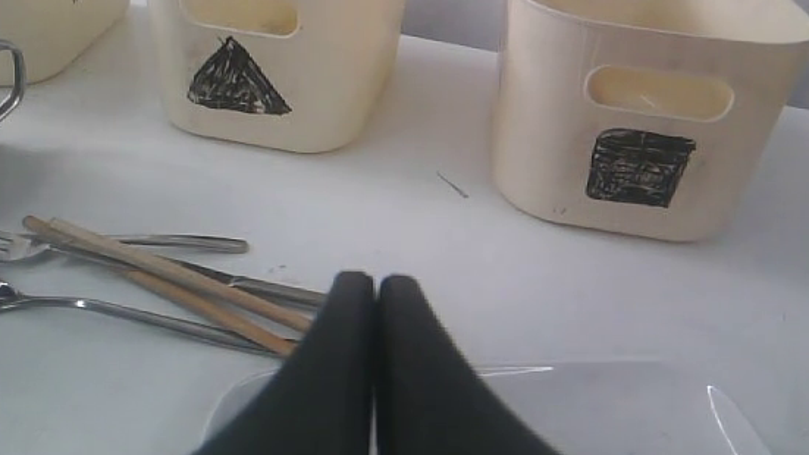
The large white plate at column 614, row 438 is the target. How far do I shift sideways and vertically to align?
(1) left: 0.109 metres, down: 0.173 metres
(2) left: 0.109 metres, up: 0.173 metres
(3) right: 0.109 metres, up: 0.173 metres
(4) right: 0.109 metres, down: 0.173 metres
-> (4) right: 0.109 metres, down: 0.173 metres
How much farther forward along the tool axis is the large white plate at column 614, row 438 than the fingertips?
(1) 0.109 metres
(2) 0.222 metres
(3) 0.155 metres
-> (3) 0.155 metres
